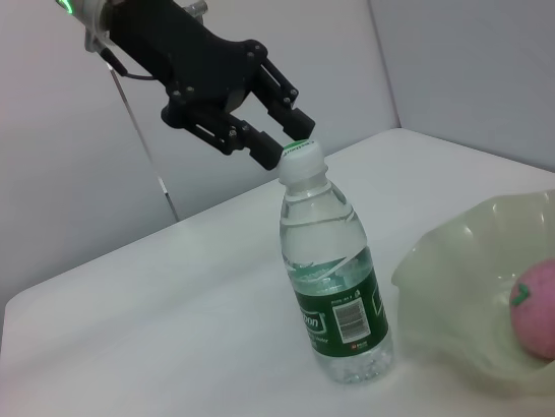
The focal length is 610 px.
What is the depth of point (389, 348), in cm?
45.6
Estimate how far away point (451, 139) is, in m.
0.794
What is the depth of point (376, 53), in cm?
85.9
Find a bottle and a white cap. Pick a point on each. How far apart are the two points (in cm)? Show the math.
Bottle: at (326, 256), depth ~ 40.5 cm
White cap: at (302, 163), depth ~ 38.5 cm
Offset across the image ~ 6.1 cm
Depth offset = 40.5 - 38.5 = 2.0 cm
Total distance = sqrt(offset across the image**2 + depth offset**2) = sqrt(6.1**2 + 2.0**2) = 6.4 cm
